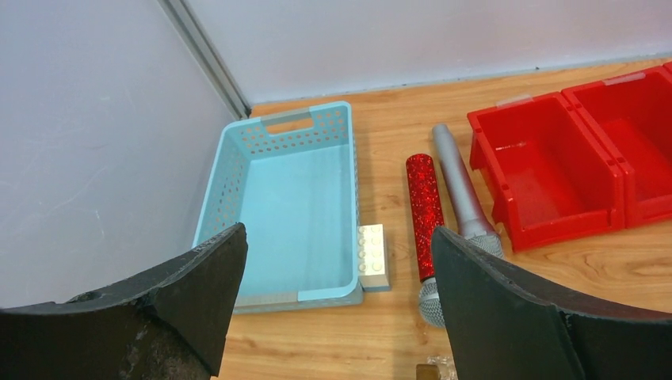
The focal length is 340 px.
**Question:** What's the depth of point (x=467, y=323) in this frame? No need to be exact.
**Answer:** Roughly 11cm from the viewpoint.

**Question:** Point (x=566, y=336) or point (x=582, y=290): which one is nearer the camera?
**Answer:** It's point (x=566, y=336).

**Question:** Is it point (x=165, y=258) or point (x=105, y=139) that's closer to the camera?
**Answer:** I'd say point (x=105, y=139).

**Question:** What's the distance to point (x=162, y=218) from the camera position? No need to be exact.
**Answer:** I'd estimate 51cm.

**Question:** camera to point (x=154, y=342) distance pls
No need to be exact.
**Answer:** Somewhere near 7cm.

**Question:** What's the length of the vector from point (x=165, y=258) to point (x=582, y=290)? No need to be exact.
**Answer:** Roughly 55cm in a straight line.

